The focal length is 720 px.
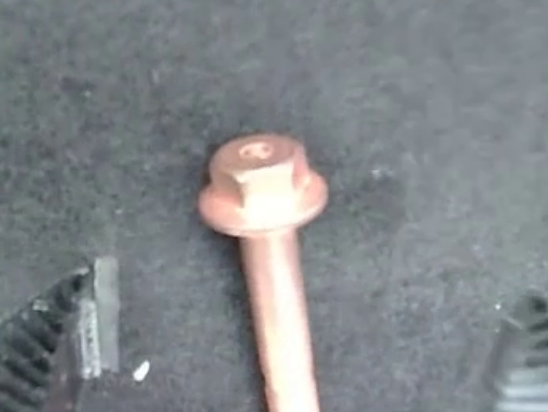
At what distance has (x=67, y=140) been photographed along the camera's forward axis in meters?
0.118

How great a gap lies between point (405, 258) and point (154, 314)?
0.156 feet

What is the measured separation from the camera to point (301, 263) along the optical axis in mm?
133

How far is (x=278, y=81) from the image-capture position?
0.119m

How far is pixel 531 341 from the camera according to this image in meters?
0.103

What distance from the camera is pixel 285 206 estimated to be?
0.118 meters

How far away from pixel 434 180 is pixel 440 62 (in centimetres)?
2.1

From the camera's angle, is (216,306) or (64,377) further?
(216,306)

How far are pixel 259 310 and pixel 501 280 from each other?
0.152 ft

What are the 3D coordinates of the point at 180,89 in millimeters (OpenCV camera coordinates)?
(-15, -19, 117)

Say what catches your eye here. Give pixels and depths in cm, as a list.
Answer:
- copper bolt (269, 293): 12.7 cm

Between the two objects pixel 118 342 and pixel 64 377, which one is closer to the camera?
pixel 64 377

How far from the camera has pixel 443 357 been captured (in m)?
0.145

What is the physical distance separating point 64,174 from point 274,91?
3.8cm

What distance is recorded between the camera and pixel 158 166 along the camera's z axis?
0.400 ft

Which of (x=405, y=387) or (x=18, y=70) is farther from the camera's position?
(x=405, y=387)

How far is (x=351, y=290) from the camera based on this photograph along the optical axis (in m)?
0.137

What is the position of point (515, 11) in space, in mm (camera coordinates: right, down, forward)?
(39, -32, 122)
